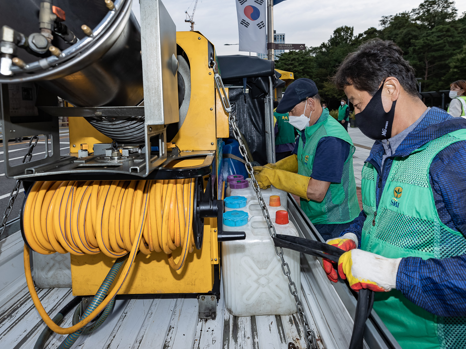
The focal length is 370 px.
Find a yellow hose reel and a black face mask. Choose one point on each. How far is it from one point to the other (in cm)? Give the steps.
Yellow hose reel: pixel (108, 226), depth: about 103.2 cm
Black face mask: pixel (376, 118), depth: about 103.0 cm
Difference in the image plane: about 80.1 cm
Depth difference = 103.2 - 103.0 = 0.2 cm
Total distance = sqrt(difference in the image plane^2 + depth difference^2) = sqrt(80.1^2 + 0.2^2) = 80.1 cm
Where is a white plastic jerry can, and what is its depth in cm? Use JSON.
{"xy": [258, 266], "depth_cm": 132.6}
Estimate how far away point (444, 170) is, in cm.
81.5
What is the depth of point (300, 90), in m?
1.807
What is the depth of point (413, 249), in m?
0.881
